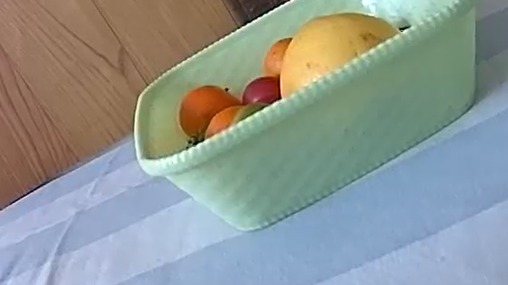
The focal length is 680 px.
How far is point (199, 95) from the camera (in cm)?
39.1
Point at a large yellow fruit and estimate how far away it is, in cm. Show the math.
Position in the image: (332, 45)
Opposite edges: (280, 68), (377, 17)
Size in pixels = √((377 − 280)² + (68 − 17)²) = 110 px
Real size ≈ 4.9 cm
Distance = focal length × real size / size in pixels = 680 × 4.9 / 110 = 30.3 cm
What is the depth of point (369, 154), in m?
0.288
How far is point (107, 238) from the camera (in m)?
0.387
